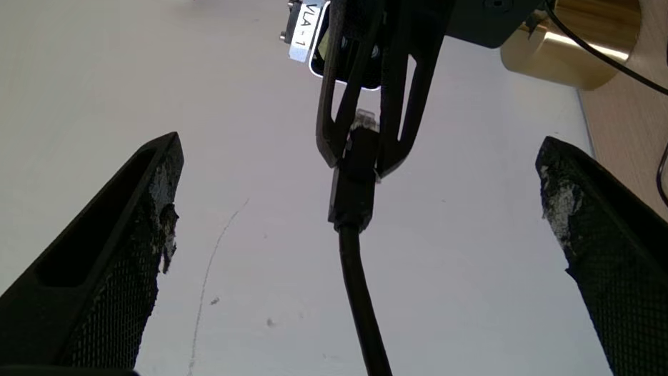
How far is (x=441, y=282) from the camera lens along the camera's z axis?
438mm

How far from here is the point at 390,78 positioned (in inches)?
5.73

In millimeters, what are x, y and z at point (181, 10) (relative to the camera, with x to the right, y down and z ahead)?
(-180, -209, 535)

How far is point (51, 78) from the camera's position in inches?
17.74

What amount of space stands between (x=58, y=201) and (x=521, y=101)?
1.721 ft

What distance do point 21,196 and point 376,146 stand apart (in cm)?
37.7

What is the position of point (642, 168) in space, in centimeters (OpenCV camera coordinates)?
(32.1, -2.1, 49.1)

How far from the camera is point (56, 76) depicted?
452 millimetres

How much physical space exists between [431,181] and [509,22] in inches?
12.44

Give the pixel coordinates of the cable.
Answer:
[356,278]

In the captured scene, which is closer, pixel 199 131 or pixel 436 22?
pixel 436 22

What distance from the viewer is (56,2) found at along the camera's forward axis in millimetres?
499

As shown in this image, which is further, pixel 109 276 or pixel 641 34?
pixel 641 34

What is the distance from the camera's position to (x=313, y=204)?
448mm

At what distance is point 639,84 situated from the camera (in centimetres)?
51.6

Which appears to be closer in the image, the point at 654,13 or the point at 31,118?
the point at 31,118

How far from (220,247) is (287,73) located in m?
0.222

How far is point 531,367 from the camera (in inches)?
16.39
